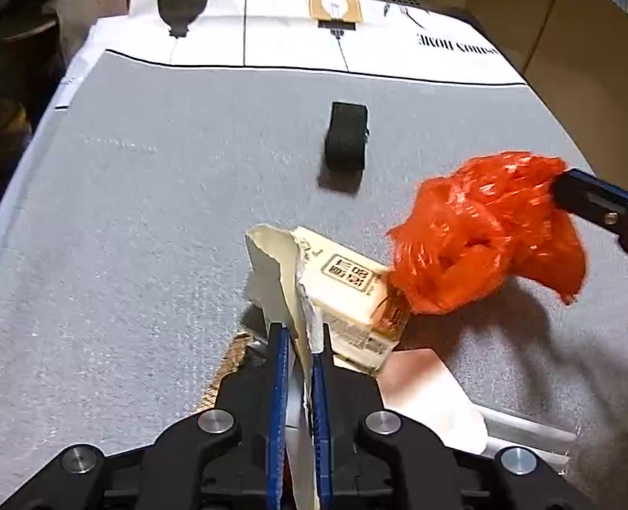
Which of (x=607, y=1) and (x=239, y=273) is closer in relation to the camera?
(x=239, y=273)

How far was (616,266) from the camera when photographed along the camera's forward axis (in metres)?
0.273

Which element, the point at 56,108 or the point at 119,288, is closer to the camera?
the point at 119,288

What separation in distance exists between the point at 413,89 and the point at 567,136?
0.159 metres

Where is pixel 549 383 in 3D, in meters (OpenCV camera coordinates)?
(0.135, 0.076, 0.219)

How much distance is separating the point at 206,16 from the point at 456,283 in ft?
1.224

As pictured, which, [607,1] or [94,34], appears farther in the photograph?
[607,1]

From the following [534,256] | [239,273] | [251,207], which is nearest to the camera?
[534,256]

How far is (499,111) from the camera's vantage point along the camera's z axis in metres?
0.371

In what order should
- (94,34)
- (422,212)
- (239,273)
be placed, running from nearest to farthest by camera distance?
1. (422,212)
2. (239,273)
3. (94,34)

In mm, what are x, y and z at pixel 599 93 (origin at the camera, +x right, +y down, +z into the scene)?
(550, -296, 669)

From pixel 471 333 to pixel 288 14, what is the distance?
0.355 m

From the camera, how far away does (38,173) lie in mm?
230

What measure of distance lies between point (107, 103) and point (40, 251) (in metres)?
0.138

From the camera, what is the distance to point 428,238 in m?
0.166

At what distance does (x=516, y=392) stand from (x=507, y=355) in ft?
0.075

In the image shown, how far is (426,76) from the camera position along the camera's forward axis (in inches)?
15.49

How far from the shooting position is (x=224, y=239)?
0.812 ft

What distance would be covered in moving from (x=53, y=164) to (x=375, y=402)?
0.249 meters

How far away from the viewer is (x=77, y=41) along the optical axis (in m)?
0.432

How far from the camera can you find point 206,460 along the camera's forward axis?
7.1 cm

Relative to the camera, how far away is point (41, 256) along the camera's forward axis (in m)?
0.206

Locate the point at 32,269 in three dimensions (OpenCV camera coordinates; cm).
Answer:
(-14.9, 1.0, 20.0)
